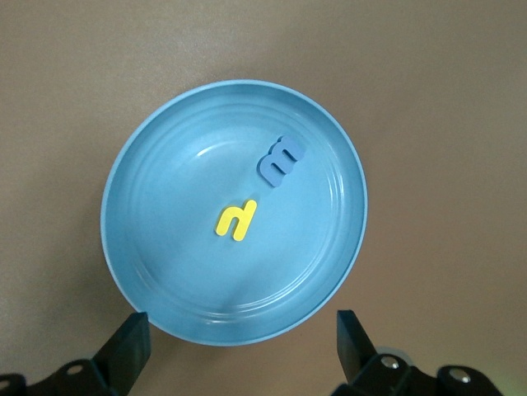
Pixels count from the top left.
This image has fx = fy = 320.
Work out how long the dark blue letter @ 280,158 is. Use cm. Answer in a sentence.
The object referred to as the dark blue letter @ 280,158 is roughly 3.7 cm long.

The dark blue letter @ 280,158 is how far from the yellow letter @ 244,219 in cm? Answer in a sentence.
A string stretched from the yellow letter @ 244,219 to the dark blue letter @ 280,158 would measure 5.4 cm.

Determine whether the dark blue letter @ 280,158 is wider than 4.9 cm.
No.

